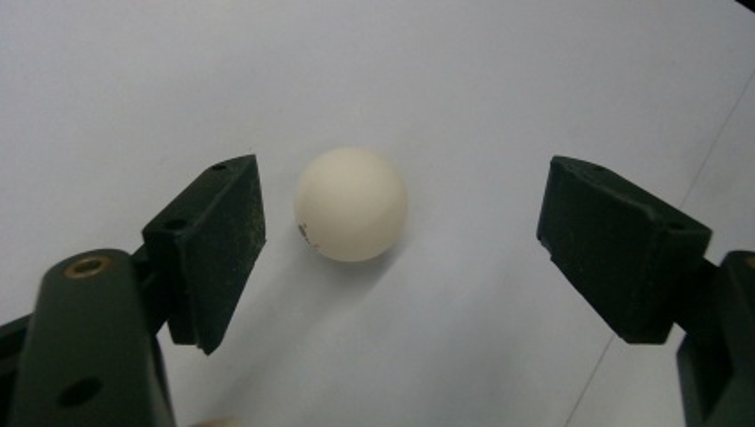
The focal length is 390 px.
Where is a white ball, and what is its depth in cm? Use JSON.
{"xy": [349, 203], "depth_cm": 11.9}
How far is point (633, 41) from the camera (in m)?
0.24
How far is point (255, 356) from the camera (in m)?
0.13
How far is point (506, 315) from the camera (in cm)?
15.2
